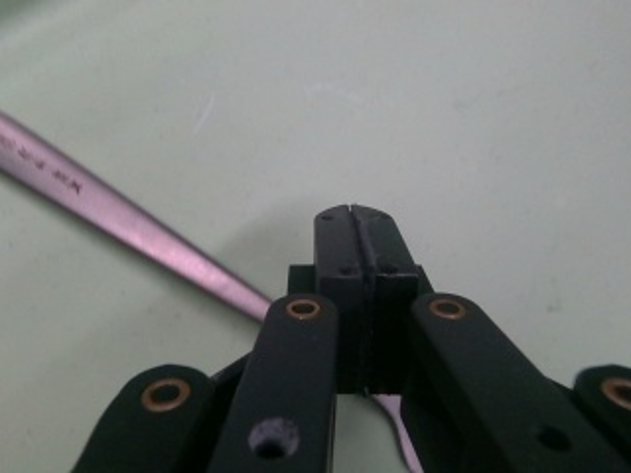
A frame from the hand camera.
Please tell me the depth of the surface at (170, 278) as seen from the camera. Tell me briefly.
10.7 cm or so.

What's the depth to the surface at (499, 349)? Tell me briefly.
Somewhere near 6.3 cm.

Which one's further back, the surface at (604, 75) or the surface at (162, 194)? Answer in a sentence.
I think the surface at (604, 75).

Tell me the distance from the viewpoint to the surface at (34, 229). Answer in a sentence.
The depth is 10.3 cm.

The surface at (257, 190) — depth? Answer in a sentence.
I'd estimate 12.1 cm.

